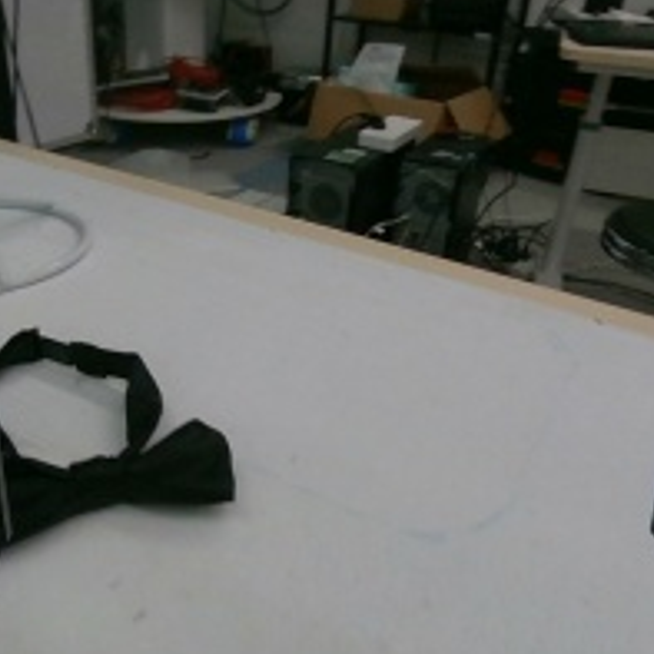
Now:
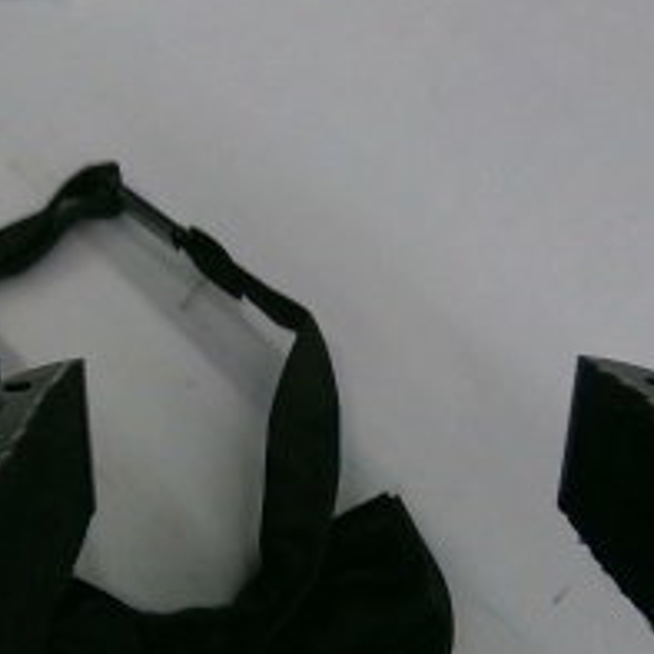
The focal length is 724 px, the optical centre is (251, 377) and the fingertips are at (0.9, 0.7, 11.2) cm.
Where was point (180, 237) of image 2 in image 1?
[69, 353]
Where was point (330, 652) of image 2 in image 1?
[167, 461]
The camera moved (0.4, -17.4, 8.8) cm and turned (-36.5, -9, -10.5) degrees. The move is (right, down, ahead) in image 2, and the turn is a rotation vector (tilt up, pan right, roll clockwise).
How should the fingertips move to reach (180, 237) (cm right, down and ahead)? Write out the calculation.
Same point in image 1: (69, 353)
Lens distortion: small
Without the rotation = (69, 353) rotated by (36.5, 9, 10.5) degrees = (216, -220)
Shift in y = -220 − 237 = -457 px
Pixels from centre = -220 − 377 = -597 px
Depth = (focal length × move down − pixels from centre × move ahead) ÷ shift = (724 × (-17.4) − (-597) × 8.8) ÷ (-457) = (-12597.6 − (-5253.6)) ÷ (-457) = -7344 ÷ (-457) = 16.1 cm
Right of the camera = (x − centre x) × depth ÷ focal length = (180 − 251) × 16.1 ÷ 724 = -1.6 cm
Down from the camera = (y − centre y) × depth ÷ focal length = (237 − 377) × 16.1 ÷ 724 = -3.1 cm
From the fingertips = (right, down, depth) − fingertips = (-1.6, -3.1, 16.1) − (0.9, 0.7, 11.2) = (-2.5, -3.8, 4.9) cm
Between the fingers? no
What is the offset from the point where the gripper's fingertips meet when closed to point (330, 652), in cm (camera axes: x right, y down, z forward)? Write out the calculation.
Same point in image 1: (167, 461)
Lens distortion: small
Without the rotation = (167, 461) rotated by (36.5, 9, 10.5) degrees = (313, -45)
Shift in y = -45 − 652 = -697 px
Pixels from centre = -45 − 377 = -422 px
Depth = (focal length × move down − pixels from centre × move ahead) ÷ shift = (724 × (-17.4) − (-422) × 8.8) ÷ (-697) = (-12597.6 − (-3713.6)) ÷ (-697) = -8884 ÷ (-697) = 12.7 cm
Right of the camera = (x − centre x) × depth ÷ focal length = (330 − 251) × 12.7 ÷ 724 = 1.4 cm
Down from the camera = (y − centre y) × depth ÷ focal length = (652 − 377) × 12.7 ÷ 724 = 4.8 cm
From the fingertips = (right, down, depth) − fingertips = (1.4, 4.8, 12.7) − (0.9, 0.7, 11.2) = (0.5, 4.1, 1.5) cm
Between the fingers? no
